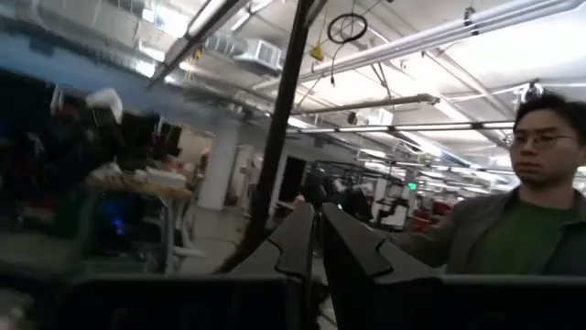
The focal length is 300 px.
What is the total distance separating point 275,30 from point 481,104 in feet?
9.70

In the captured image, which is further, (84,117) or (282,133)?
(282,133)

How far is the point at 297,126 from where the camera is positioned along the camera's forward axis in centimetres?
527.1

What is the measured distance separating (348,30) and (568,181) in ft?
7.21

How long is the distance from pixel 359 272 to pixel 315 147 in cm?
527.0

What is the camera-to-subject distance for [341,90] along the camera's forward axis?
459.1cm

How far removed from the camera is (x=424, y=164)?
501.2 centimetres

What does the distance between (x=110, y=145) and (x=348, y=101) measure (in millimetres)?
4603

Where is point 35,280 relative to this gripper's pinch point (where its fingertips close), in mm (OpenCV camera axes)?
(-470, 180, 410)

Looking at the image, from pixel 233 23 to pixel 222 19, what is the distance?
1313mm

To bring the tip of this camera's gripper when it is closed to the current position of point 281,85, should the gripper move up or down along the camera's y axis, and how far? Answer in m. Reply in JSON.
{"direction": "up", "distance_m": 0.225}

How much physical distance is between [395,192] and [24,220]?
4.80m

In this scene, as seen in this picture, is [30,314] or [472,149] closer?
[30,314]

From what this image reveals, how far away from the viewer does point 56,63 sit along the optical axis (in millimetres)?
3773

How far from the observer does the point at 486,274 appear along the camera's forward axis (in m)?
0.67

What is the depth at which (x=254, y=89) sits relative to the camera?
4848 mm

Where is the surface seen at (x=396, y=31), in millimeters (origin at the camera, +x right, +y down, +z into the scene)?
(1084, -1460, 3161)

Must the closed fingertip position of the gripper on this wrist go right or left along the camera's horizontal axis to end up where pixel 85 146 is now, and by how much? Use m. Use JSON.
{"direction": "left", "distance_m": 0.364}

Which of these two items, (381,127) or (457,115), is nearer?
(457,115)

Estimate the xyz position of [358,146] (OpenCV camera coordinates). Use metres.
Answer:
(1.121, -0.379, 5.242)

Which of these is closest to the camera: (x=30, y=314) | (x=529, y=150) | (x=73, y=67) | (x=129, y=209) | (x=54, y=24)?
(x=30, y=314)

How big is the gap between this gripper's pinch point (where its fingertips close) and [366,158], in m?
5.25

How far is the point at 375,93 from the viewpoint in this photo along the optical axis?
14.510 feet

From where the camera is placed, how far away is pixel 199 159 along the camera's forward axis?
4.76m

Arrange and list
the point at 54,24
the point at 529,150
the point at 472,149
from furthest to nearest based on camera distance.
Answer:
1. the point at 472,149
2. the point at 54,24
3. the point at 529,150

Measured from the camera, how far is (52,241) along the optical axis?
2.85m

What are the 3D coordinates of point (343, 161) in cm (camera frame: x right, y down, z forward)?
(86.5, -10.5, 526.9)
